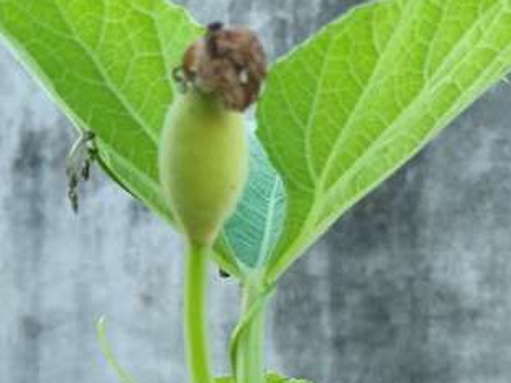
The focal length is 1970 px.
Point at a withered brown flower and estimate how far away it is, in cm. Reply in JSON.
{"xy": [225, 66], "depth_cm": 49.4}
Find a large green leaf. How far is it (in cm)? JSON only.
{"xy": [122, 87], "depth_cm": 60.7}
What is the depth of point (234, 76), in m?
0.494
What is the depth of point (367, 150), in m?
0.591
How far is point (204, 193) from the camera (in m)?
0.505
